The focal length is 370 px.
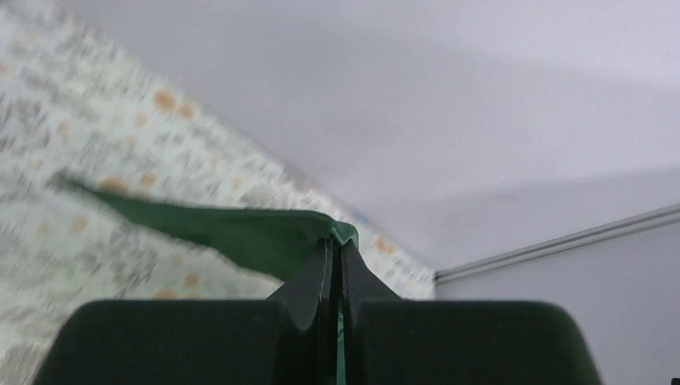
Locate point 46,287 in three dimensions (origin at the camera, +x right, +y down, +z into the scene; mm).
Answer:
(-351, 113, 441)

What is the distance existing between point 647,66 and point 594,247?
505mm

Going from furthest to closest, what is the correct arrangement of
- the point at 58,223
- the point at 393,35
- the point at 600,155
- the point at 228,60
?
the point at 600,155
the point at 228,60
the point at 393,35
the point at 58,223

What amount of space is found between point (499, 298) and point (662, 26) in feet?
2.359

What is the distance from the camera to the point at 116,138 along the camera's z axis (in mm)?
572

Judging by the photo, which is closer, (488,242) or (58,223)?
(58,223)

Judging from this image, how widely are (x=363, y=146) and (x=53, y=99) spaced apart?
0.512 meters

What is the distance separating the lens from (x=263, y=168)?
2.543 feet

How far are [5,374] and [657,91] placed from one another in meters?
0.948

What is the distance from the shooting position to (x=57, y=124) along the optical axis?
518mm

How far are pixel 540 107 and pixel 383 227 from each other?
490 mm

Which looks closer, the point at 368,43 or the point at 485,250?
the point at 368,43

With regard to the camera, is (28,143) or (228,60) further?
(228,60)

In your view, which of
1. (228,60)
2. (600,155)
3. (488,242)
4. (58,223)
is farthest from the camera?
(488,242)

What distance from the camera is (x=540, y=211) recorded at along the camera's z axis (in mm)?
866

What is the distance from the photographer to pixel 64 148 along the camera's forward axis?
513mm

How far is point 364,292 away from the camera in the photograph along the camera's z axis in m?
0.087

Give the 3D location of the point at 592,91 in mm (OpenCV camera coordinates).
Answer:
(411, -163, 594)

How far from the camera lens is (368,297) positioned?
8.4 centimetres

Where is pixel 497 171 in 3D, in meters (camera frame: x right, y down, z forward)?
(0.330, -0.044, 0.773)

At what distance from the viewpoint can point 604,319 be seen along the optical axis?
0.810 metres

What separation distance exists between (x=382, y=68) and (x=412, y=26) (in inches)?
3.29

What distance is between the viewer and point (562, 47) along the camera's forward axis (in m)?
0.543
